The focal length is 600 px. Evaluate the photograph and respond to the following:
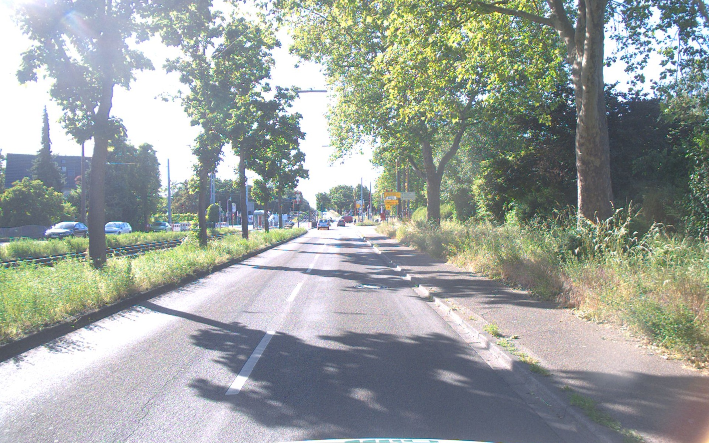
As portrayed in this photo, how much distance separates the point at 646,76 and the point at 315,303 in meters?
12.4

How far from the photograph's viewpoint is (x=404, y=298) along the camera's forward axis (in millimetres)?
11333

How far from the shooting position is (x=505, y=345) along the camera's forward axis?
6.86m

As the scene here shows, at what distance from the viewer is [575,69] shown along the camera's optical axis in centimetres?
1155

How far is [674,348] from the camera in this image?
243 inches

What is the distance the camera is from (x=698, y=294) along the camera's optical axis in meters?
6.80

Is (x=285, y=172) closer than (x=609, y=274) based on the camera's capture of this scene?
No

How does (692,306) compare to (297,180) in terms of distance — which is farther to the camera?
(297,180)

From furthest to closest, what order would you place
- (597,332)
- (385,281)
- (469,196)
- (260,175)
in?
(469,196), (260,175), (385,281), (597,332)

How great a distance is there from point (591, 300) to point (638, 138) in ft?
60.3

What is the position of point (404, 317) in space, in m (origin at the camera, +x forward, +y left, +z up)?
(9.21, -0.68, -1.47)

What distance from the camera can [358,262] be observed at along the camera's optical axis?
2048 centimetres

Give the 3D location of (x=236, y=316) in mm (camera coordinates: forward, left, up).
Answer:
(9282, 1934, -1466)

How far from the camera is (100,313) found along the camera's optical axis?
30.2 feet

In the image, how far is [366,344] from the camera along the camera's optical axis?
285 inches

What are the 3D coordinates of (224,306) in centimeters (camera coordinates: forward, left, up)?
(1033, 236, -146)

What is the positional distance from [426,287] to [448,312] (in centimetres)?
295

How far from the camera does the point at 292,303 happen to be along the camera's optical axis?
419 inches

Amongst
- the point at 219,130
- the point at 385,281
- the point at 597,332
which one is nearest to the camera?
the point at 597,332

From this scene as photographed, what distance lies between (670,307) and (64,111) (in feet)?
36.6

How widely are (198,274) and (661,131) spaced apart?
18.8 m

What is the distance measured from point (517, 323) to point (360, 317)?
96.2 inches

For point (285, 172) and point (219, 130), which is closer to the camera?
point (219, 130)
